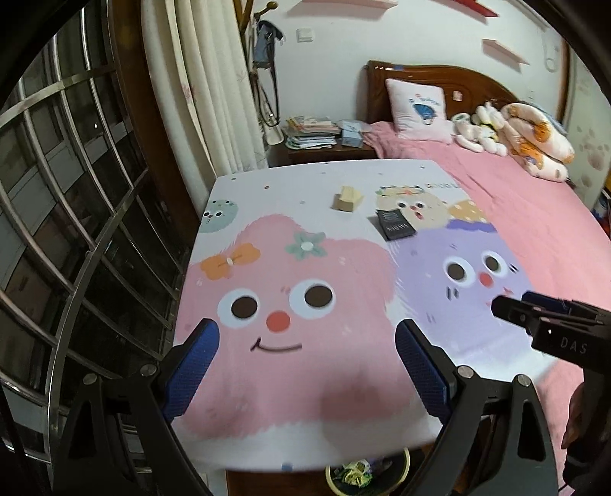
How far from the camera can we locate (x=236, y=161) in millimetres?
743

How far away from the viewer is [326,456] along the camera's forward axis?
0.649 ft

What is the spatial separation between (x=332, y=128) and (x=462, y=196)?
799 millimetres

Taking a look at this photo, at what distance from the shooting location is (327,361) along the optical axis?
27.9 cm

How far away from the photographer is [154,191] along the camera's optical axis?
0.635 m

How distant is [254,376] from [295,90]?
140.5 centimetres

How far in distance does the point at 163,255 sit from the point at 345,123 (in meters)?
1.116

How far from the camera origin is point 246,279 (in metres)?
0.373

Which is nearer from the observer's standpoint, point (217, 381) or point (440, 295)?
point (217, 381)

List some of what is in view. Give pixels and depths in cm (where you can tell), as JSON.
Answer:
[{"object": "desk", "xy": [267, 183], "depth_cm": 56.0}, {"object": "bed", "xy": [535, 213]}, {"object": "nightstand", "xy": [324, 150], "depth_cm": 107.3}, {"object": "worktop", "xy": [290, 381], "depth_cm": 26.5}, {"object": "packet", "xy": [395, 225], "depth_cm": 41.6}, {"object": "bin", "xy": [366, 471]}]

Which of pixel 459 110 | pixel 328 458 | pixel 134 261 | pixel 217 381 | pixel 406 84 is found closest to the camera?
pixel 328 458

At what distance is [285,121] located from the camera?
1236 millimetres

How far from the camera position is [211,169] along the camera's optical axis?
623mm

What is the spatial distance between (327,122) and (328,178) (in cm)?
74.0

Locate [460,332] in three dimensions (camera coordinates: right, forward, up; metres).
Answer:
(0.229, 0.279, -0.109)

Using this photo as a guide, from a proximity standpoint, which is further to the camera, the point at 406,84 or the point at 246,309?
the point at 406,84

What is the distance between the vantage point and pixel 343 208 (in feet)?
1.517

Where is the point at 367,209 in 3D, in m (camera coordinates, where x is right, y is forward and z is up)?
(0.130, 0.468, 0.100)
